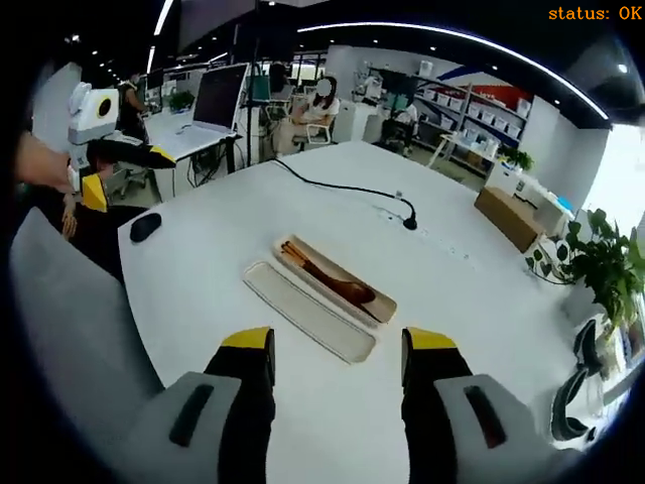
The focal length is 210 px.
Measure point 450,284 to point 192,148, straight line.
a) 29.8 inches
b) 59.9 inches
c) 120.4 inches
a

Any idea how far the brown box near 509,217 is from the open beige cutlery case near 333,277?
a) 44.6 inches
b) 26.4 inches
b

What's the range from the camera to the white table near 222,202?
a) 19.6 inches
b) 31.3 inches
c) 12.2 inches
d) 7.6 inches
a

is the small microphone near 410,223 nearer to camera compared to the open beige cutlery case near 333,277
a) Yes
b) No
b

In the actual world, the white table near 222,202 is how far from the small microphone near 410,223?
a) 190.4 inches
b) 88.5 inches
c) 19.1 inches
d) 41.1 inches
c

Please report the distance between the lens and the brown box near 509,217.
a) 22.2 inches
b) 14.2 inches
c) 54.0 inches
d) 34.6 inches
a

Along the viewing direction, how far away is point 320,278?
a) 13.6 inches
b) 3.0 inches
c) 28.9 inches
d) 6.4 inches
a

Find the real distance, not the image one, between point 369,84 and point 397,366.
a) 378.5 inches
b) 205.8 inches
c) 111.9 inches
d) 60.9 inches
b

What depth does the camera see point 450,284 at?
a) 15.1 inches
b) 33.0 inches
a

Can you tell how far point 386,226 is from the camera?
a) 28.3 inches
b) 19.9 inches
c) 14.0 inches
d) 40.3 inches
b

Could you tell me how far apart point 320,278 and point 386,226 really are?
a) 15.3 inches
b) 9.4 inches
b

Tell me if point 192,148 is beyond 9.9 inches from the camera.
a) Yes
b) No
a

